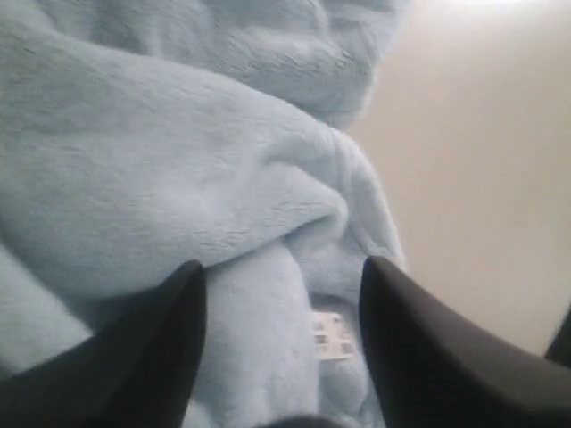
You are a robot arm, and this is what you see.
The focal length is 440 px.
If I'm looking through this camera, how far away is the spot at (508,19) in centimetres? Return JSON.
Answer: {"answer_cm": 32.5}
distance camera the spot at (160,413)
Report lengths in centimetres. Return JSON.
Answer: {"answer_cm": 7.9}
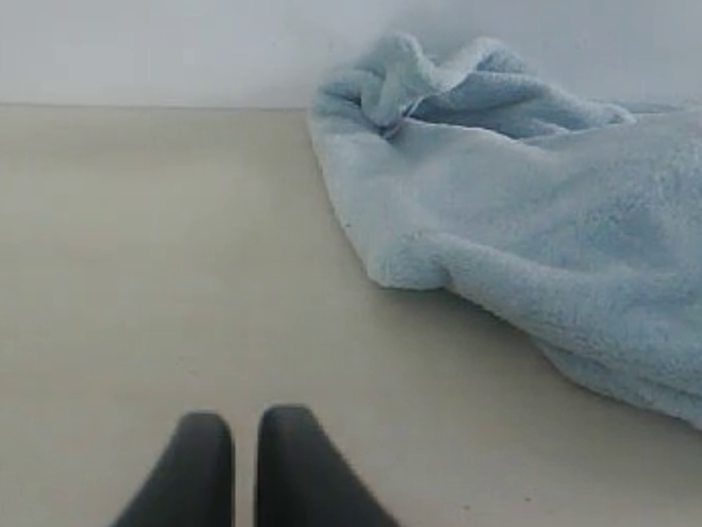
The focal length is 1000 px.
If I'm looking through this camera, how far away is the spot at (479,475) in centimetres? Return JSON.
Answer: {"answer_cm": 39.3}
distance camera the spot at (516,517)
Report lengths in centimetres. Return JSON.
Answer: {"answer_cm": 37.5}
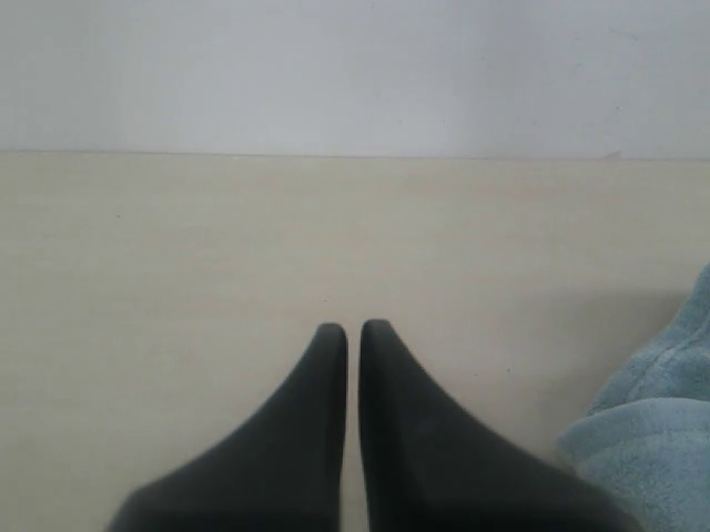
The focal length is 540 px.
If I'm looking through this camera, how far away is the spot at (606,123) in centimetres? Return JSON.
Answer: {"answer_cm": 65.9}
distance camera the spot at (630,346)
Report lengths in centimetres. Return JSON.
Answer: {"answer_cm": 39.9}
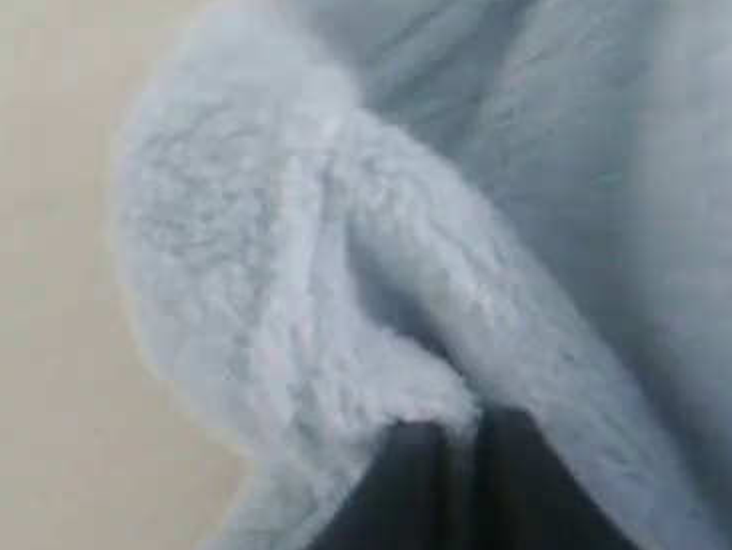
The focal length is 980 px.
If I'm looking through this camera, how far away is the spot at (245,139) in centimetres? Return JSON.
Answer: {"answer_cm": 13.8}
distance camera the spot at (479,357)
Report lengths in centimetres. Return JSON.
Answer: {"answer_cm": 13.0}
